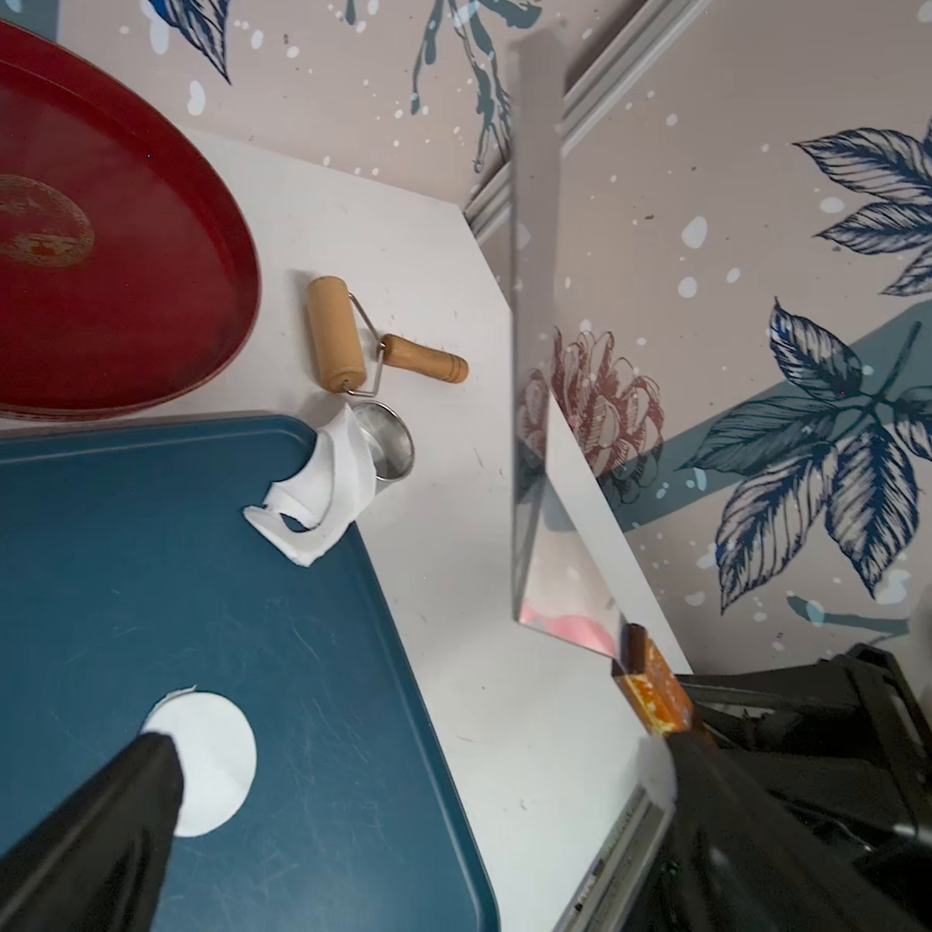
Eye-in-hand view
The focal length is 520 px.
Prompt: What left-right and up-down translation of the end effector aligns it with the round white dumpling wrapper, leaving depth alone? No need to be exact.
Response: left: 4 inches and down: 7 inches

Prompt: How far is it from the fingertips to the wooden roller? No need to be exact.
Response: 15 inches

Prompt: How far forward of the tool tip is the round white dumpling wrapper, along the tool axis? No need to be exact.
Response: 5 inches

